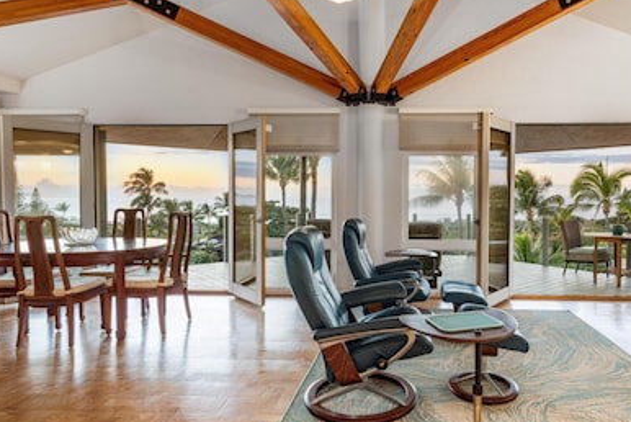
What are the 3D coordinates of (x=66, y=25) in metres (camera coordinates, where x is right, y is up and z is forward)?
(-2.53, 1.92, 5.63)

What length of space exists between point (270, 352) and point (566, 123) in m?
4.11

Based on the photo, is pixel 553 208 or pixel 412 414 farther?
pixel 553 208

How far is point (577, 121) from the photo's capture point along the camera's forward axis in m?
5.45

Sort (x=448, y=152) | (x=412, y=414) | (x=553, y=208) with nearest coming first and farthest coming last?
(x=412, y=414) < (x=448, y=152) < (x=553, y=208)

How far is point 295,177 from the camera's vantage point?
653 cm

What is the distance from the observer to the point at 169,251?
4.95 meters

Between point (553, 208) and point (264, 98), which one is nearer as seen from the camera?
point (264, 98)

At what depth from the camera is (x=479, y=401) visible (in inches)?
80.6

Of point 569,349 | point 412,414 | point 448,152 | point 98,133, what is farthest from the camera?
point 98,133

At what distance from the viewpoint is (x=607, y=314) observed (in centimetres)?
486

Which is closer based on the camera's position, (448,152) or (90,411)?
(90,411)

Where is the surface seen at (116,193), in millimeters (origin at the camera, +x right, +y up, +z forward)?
(-3404, 302, 9413)

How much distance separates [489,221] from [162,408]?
145 inches

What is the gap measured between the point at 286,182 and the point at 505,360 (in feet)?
12.4

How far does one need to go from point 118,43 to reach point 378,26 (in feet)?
10.4

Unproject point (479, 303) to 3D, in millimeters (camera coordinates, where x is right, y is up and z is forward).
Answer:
(1210, -678, 3582)

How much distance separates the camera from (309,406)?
9.63 ft

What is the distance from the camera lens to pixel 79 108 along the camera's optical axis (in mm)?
6427

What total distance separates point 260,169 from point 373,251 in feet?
5.13

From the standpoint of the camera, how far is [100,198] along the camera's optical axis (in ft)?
23.0

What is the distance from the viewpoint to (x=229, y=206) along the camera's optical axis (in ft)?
20.4

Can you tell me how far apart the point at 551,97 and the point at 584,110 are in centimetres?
40
